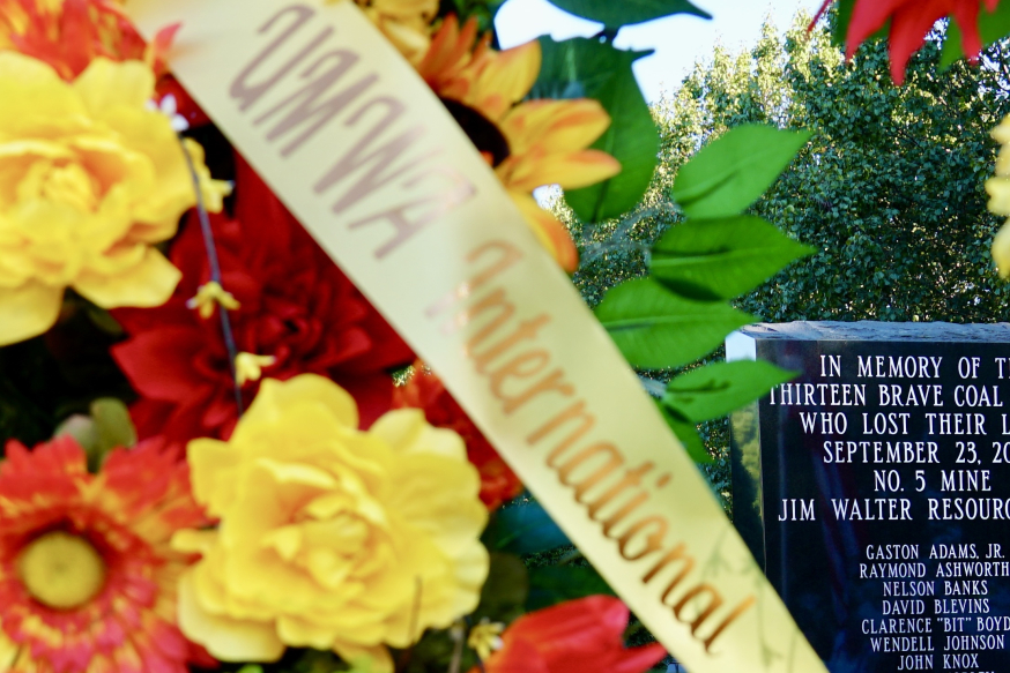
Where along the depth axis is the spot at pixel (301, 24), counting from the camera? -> The depth is 50.1 cm.
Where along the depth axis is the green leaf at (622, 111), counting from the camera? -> The depth is 60.6 cm.
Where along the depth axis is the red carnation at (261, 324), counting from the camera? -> The depth is 50.6 cm.
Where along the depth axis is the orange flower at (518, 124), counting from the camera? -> The depth is 55.4 cm.
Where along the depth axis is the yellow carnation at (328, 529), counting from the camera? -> The depth is 45.7 cm.
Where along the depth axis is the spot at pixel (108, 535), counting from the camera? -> The depth is 48.0 cm.
